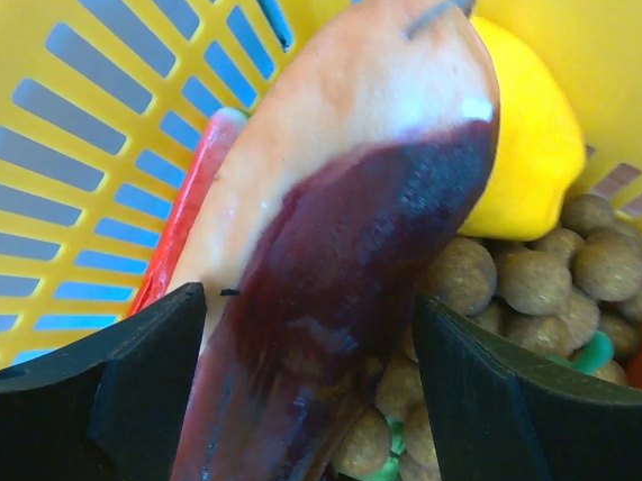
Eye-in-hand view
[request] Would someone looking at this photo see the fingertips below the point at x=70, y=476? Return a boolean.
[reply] false
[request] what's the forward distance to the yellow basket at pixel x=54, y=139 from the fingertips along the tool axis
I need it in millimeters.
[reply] 26 millimeters
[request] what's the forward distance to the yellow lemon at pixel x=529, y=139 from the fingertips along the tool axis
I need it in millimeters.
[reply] 41 millimeters
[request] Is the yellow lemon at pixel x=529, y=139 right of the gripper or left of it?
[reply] right
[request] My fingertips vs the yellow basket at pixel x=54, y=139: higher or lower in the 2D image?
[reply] lower
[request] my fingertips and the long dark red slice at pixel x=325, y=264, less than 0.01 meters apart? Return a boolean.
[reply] false
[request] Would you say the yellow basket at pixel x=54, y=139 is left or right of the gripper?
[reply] left
